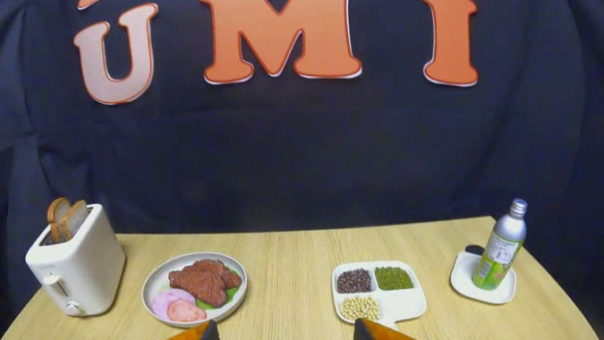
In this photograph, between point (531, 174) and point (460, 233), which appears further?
point (531, 174)

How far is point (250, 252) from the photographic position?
613 millimetres

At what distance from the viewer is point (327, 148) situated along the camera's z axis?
699 mm

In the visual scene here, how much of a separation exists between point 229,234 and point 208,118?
334mm

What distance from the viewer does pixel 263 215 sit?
776 mm

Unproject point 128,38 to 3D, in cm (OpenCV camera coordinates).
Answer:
(-43.2, -40.9, 58.8)

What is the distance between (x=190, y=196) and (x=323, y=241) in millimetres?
394

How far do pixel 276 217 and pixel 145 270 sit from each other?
0.375 meters

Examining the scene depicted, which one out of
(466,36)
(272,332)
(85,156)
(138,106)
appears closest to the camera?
(272,332)

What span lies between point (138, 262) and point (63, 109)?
60.2cm

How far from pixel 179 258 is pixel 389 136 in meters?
0.570

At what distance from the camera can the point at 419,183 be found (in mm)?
724

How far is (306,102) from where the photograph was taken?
65.7 cm

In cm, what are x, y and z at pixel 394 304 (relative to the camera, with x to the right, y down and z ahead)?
(15.4, 24.5, 41.1)

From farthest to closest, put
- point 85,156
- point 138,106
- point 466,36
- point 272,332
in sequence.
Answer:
point 85,156, point 138,106, point 466,36, point 272,332

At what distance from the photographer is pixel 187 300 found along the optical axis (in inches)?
17.00

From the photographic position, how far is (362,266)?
52.5cm

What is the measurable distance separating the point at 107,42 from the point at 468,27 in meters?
0.914

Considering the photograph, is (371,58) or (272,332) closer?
(272,332)

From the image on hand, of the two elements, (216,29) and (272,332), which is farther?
(216,29)

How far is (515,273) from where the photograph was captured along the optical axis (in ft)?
1.452

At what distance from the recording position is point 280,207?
0.766 m

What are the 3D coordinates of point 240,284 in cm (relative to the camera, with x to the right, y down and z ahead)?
(-11.1, 23.6, 48.3)
